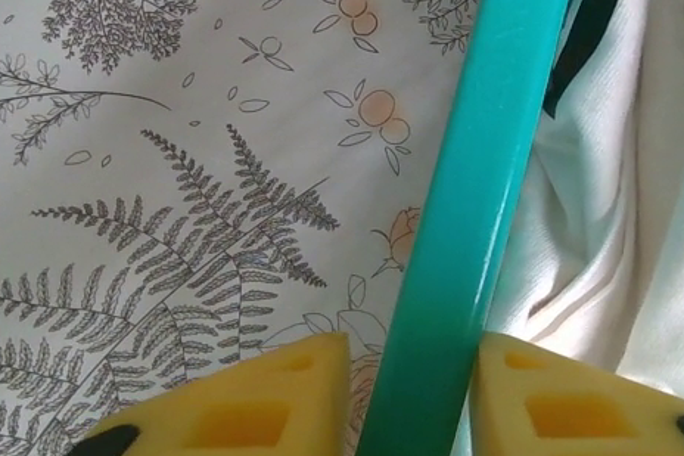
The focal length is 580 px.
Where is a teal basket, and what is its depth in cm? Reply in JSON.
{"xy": [438, 323], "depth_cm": 8.4}
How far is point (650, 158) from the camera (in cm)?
12.0
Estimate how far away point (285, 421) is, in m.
0.07
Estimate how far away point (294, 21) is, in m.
0.20
